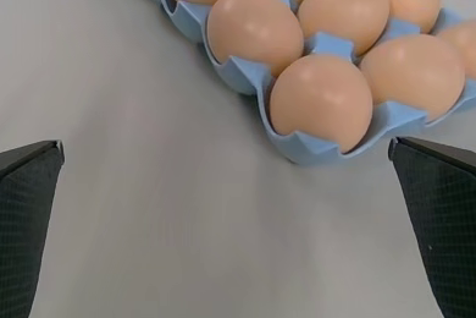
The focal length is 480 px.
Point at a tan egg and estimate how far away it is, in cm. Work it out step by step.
Pixel: (322, 99)
Opposite edges: (274, 85), (371, 113)
Size in the image = sqrt((371 - 274)^2 + (113 - 85)^2) = 101 px
Actual size: about 3.9 cm
Depth = focal length * actual size / size in the image = 480 * 3.9 / 101 = 18.5 cm
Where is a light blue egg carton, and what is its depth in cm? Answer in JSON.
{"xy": [245, 76], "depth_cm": 20.4}
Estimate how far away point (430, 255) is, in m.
0.088
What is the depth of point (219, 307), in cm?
15.5
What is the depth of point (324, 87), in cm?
18.3
